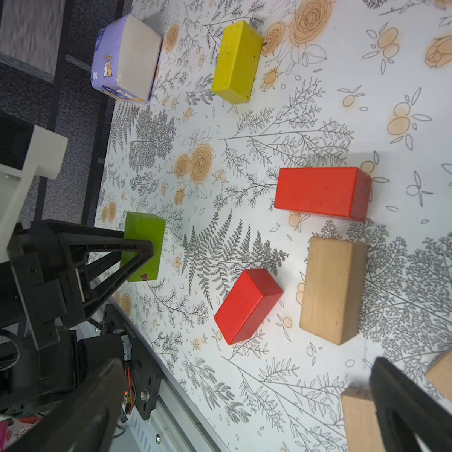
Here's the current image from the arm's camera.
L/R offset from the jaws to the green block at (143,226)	left: 9.7 centimetres
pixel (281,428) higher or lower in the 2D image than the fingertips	lower
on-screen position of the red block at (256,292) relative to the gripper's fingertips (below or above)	above
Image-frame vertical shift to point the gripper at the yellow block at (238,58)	up
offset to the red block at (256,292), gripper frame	right: 0.9 centimetres, down: 4.5 centimetres and forward: 9.5 centimetres
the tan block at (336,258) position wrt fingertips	right: 5.7 centimetres, up: 0.1 centimetres and forward: 7.2 centimetres
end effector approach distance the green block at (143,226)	15.3 centimetres
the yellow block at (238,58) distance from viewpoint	24.3 centimetres
